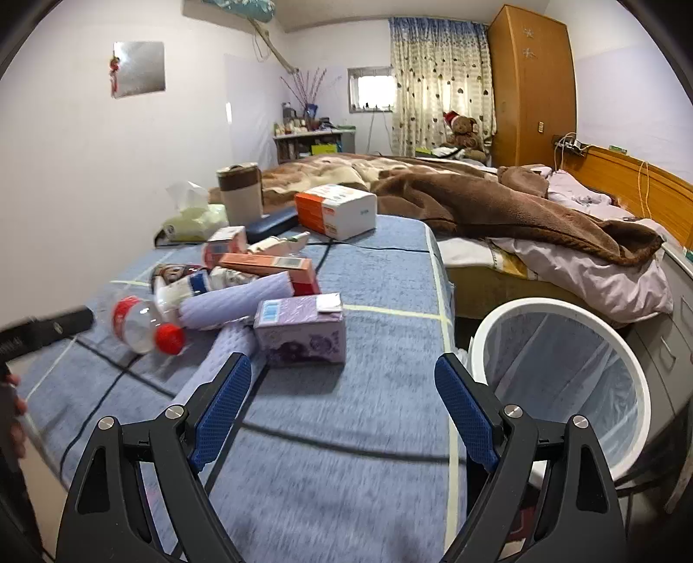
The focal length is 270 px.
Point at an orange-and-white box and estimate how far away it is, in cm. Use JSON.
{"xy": [336, 210], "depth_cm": 41.1}
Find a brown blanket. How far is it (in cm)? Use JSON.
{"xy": [498, 204], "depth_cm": 59.0}
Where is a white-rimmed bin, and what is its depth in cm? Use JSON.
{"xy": [559, 381], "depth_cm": 26.0}
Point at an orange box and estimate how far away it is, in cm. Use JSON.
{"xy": [269, 262], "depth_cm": 27.1}
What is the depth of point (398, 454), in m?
0.154
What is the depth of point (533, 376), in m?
0.290
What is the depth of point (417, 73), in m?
1.885
